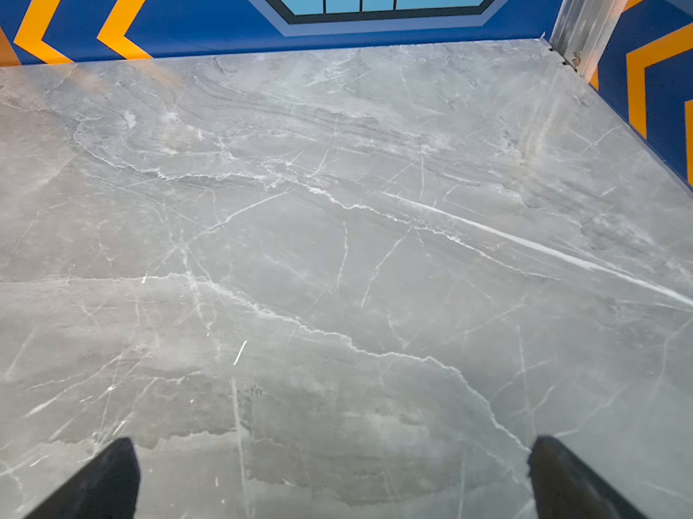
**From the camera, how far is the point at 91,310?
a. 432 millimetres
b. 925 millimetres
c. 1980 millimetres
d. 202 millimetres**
d. 202 millimetres

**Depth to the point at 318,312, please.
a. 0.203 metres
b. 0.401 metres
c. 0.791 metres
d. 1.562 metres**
a. 0.203 metres

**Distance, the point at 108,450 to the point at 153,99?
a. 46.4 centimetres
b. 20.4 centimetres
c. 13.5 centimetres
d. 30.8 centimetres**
d. 30.8 centimetres

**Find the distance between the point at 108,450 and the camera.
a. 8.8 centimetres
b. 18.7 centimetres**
a. 8.8 centimetres

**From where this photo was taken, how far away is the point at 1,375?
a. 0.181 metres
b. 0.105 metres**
a. 0.181 metres

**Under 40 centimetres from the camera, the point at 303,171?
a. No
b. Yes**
b. Yes

